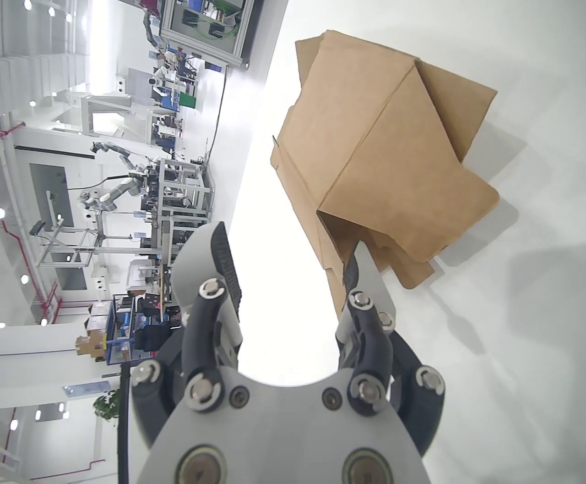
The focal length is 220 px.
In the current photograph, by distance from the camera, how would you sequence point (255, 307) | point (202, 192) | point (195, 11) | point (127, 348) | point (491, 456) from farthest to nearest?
point (127, 348)
point (202, 192)
point (195, 11)
point (255, 307)
point (491, 456)

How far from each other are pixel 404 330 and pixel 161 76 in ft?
28.051

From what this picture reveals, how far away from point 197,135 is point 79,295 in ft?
17.705

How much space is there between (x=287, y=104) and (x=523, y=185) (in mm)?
263

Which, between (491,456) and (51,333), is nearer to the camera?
(491,456)

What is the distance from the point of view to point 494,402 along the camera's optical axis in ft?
0.307

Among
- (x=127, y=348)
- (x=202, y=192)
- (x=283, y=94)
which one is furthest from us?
(x=127, y=348)

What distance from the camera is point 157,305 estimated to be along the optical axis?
3.676 meters

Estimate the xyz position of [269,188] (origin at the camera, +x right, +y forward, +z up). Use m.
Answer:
(-0.023, 0.317, 0.081)

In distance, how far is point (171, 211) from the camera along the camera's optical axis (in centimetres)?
367.6

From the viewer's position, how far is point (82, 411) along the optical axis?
4.313 metres

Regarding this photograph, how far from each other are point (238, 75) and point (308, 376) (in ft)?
11.076

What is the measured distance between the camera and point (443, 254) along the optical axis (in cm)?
11.8

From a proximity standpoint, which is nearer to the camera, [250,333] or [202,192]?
[250,333]

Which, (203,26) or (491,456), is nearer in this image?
(491,456)

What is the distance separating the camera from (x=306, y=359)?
8.90 inches

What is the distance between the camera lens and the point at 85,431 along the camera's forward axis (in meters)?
4.270

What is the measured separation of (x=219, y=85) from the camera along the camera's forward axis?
3532 millimetres

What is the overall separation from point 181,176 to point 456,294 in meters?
4.538

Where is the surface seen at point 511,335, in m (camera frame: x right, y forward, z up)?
(0.103, 0.091, -0.041)

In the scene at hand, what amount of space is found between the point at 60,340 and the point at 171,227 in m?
3.573

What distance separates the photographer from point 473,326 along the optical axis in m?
0.105

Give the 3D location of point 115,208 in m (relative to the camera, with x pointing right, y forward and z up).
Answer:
(-2.420, 3.013, 0.506)
